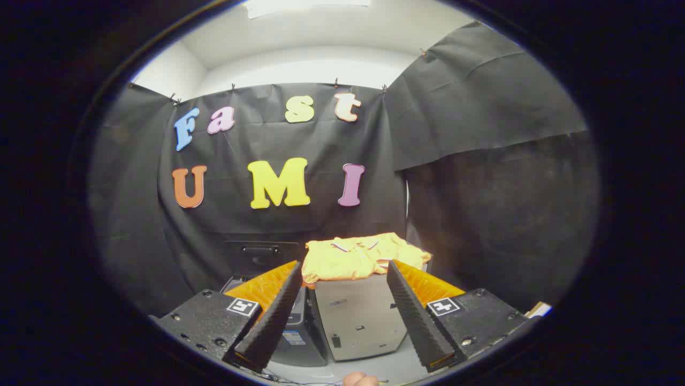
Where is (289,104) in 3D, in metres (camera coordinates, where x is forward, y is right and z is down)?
(0.943, -0.383, -0.696)

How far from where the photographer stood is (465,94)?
0.443 meters

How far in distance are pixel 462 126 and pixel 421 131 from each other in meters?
0.280

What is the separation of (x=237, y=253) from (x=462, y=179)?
3.448ft

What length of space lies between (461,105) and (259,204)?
1.181 meters

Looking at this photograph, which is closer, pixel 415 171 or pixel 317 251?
pixel 317 251

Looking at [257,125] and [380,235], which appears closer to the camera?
[380,235]

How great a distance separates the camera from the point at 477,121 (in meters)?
0.442

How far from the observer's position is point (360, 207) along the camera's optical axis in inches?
43.16

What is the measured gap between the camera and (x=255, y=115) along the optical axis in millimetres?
875

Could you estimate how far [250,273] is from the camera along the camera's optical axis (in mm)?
613

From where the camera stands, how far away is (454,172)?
2.183 feet

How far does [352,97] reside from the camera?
1071mm

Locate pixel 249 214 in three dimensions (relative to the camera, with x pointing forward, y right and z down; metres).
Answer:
(0.920, -0.597, 0.132)

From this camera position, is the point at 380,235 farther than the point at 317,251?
Yes

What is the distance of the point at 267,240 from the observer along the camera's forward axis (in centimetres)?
95.1

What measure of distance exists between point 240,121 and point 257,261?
3.135 feet
